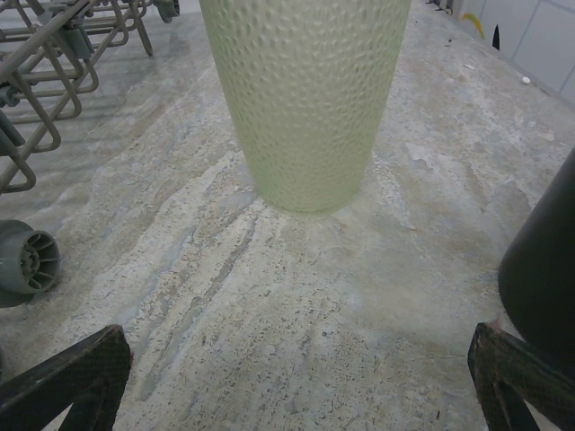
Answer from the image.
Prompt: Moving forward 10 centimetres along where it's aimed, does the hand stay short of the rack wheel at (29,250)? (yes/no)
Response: No.

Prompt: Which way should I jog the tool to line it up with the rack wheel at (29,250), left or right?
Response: Left.

